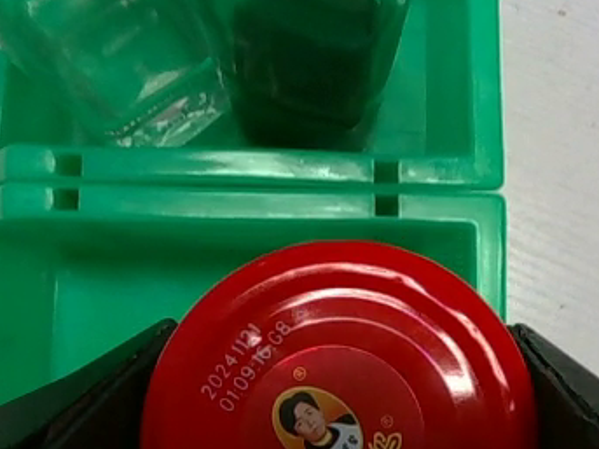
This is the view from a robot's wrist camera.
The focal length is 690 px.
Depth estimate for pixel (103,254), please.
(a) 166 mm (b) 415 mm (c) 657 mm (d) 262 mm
(d)
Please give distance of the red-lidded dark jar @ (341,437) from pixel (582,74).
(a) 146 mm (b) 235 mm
(b)
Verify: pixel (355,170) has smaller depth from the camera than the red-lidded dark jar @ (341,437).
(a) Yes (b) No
(b)
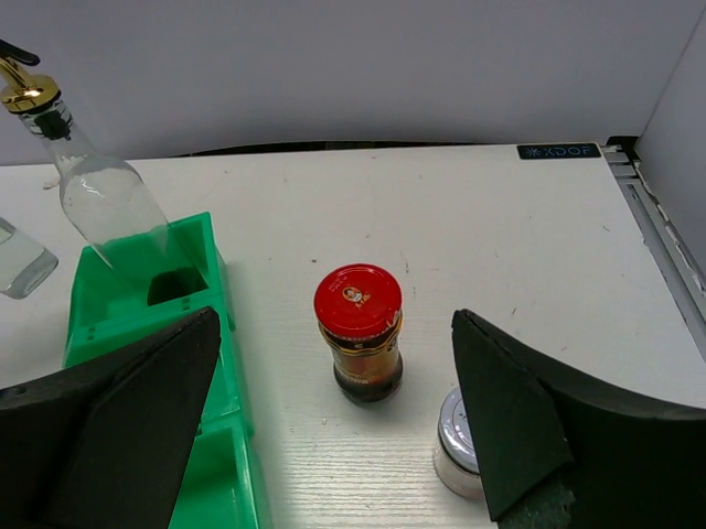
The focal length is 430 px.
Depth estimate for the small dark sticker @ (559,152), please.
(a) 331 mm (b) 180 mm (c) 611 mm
(c)
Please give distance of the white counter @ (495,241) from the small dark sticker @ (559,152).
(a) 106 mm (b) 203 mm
(b)
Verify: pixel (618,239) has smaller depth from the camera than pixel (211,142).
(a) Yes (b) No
(a)
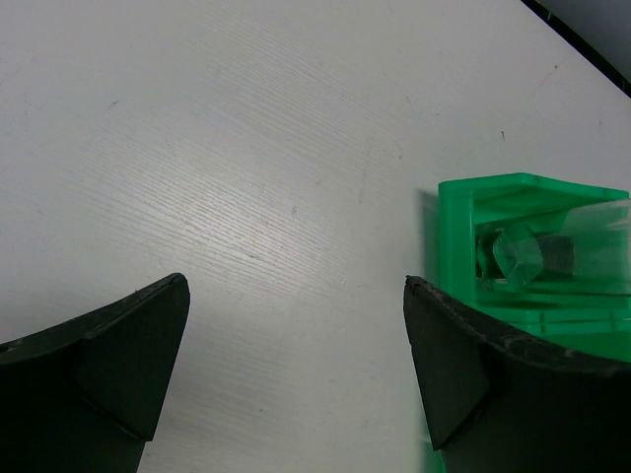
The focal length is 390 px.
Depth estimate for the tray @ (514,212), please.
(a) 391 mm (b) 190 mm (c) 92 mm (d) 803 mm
(a)
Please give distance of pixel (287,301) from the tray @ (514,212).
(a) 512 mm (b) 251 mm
(b)
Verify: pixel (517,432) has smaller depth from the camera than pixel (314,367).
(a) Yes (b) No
(a)
